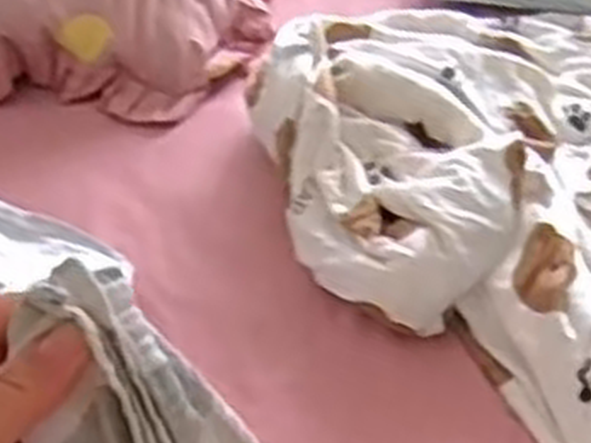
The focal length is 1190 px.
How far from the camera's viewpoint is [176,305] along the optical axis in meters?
1.243

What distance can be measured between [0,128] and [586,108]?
71.4 cm

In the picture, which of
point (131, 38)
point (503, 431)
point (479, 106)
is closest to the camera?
point (503, 431)

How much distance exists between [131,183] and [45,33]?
0.238 meters

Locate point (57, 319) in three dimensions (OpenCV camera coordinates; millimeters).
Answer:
(-70, 29, 361)

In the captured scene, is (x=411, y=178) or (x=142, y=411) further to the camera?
(x=411, y=178)

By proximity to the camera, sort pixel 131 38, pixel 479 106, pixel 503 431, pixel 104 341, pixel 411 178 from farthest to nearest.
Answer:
pixel 131 38
pixel 479 106
pixel 411 178
pixel 503 431
pixel 104 341

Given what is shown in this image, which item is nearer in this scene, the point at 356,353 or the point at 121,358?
the point at 121,358

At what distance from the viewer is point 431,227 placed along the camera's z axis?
1157 mm

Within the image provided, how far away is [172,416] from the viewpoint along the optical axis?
372 millimetres

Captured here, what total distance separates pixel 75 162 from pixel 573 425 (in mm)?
673

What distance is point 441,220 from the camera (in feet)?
3.806

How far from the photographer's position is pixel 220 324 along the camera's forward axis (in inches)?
48.01

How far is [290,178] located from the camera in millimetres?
1261

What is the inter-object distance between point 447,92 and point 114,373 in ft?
3.243

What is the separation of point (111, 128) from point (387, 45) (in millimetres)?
353

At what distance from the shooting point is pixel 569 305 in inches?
43.39

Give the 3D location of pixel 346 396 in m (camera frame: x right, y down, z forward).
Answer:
(0.050, 0.167, 1.144)

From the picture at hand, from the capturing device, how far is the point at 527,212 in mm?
1188

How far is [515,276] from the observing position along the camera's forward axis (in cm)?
115.3

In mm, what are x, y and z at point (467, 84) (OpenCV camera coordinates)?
(198, -158, 1353)

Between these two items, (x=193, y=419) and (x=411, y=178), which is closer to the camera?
(x=193, y=419)

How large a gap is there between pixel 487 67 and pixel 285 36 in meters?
0.241
